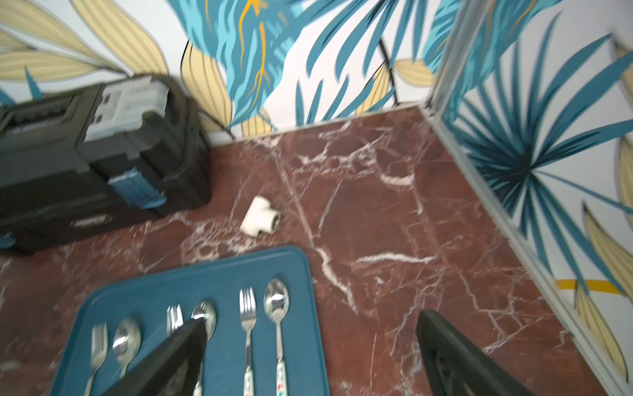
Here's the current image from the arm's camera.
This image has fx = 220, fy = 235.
Which is the closer one to the gripper tips, the tray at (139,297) or the fork at (247,297)?
A: the tray B: the fork
-> B
